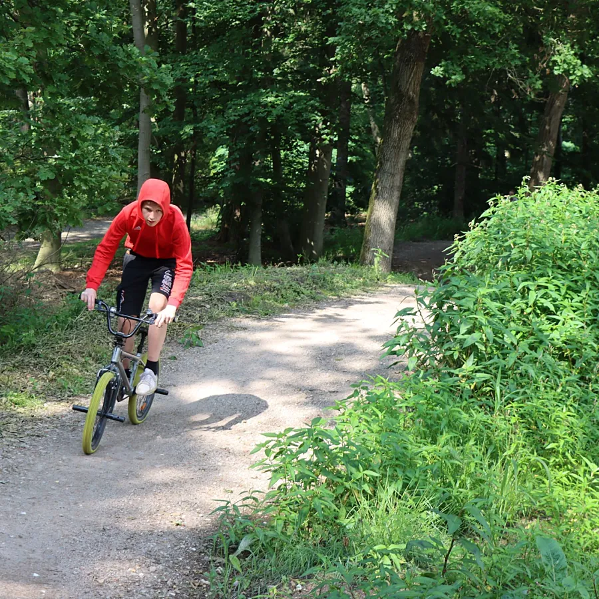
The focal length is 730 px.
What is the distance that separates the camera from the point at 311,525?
4074mm

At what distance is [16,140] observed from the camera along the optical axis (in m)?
8.88

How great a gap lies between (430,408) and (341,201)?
23.4 metres

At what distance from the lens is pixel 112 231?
5617mm

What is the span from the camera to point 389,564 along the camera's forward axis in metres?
3.48

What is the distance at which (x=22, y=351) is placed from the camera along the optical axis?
24.5ft

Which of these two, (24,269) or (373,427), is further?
(24,269)

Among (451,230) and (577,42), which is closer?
(577,42)

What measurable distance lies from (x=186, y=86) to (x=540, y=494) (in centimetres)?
1509

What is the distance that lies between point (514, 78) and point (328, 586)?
14.7m

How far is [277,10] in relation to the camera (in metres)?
16.6

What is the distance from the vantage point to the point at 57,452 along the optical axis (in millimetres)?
5477

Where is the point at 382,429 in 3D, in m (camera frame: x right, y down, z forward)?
(0.52, 0.82, 4.62)

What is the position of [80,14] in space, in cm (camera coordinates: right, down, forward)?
(-284, -369, 951)

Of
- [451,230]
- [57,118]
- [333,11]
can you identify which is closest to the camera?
[57,118]

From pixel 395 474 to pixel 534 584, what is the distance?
3.76 ft

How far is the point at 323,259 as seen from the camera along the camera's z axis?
1481 cm

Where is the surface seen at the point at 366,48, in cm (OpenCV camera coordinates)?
(131, -492, 1438)

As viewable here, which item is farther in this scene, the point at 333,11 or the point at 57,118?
the point at 333,11

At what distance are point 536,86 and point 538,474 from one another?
13095mm

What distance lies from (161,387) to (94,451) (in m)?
1.87

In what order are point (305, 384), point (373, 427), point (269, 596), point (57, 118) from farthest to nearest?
point (57, 118)
point (305, 384)
point (373, 427)
point (269, 596)

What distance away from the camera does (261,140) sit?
17.8 m
